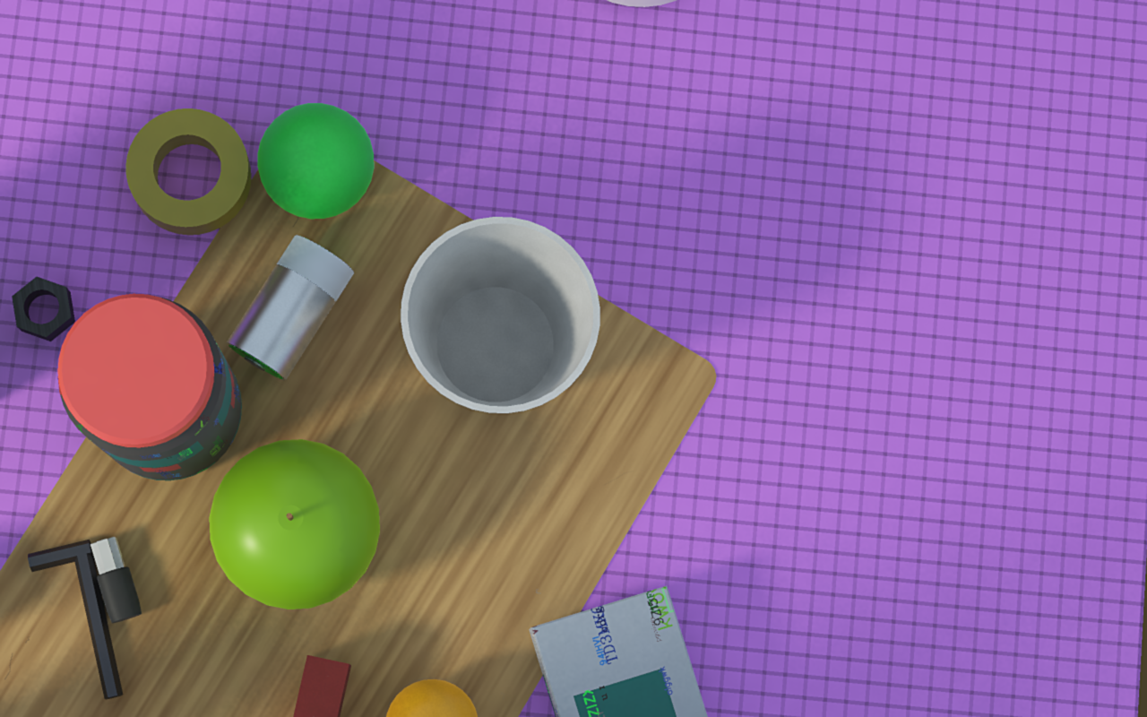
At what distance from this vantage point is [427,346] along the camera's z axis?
107.1 cm

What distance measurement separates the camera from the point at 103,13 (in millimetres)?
1122

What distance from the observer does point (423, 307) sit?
1056mm

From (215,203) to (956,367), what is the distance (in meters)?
0.366

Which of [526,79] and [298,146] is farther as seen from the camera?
[526,79]

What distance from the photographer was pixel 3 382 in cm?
109.1

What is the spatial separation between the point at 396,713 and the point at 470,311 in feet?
0.643

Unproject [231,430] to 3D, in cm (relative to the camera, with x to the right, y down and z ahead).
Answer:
(-15.8, 3.3, 106.7)

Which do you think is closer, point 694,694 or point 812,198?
point 694,694

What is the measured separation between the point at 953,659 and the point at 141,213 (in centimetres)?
44.4

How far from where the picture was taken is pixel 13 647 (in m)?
1.072

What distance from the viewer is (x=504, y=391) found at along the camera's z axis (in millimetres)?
1101

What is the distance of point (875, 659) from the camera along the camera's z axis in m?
1.097

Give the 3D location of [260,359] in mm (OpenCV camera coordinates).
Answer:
(-145, 1, 1067)

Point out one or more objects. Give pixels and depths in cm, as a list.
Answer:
- ball (315, 160): 106.1 cm

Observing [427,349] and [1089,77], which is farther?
[1089,77]

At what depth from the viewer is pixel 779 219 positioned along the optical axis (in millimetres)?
1127

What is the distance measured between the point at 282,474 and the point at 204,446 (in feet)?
0.121
